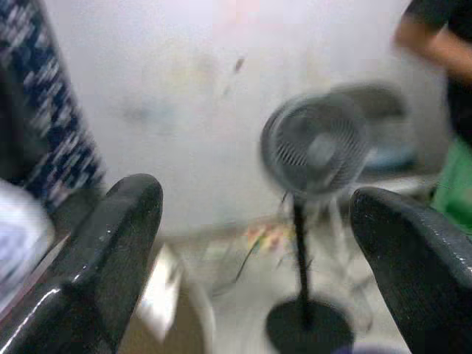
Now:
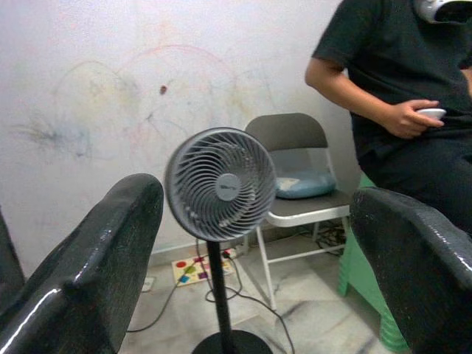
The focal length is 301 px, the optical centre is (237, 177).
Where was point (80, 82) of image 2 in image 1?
[166, 61]
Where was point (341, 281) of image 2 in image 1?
hidden
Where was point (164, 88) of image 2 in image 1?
[240, 62]
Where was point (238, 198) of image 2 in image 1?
[328, 164]
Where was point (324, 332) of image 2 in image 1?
hidden
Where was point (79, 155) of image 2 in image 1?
[164, 129]
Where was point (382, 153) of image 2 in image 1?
out of view
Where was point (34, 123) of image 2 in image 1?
[127, 100]
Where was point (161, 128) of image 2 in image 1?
[237, 102]
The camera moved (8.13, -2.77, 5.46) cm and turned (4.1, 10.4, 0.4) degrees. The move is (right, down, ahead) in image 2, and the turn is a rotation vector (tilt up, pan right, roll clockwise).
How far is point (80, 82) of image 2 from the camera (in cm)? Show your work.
Match in image 1: (166, 61)
Lens distortion: small
With the camera's turn undone = (166, 61) rotated by (-4.1, -10.4, -0.4) degrees = (107, 80)
Disparity in x = 107 − 80 = 27 px
Pixels from centre = 107 − 237 = -130 px
Depth = (focal length × move right − pixels from centre × move ahead) ÷ disparity = (301 × 8.13 − (-130) × 5.46) ÷ 27 = (2447.13 − (-709.8)) ÷ 27 = 3156.93 ÷ 27 = 116.9 cm
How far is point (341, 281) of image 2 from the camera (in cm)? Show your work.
Match in image 1: hidden, so can't triangulate
Depth ≈ 119.5 cm
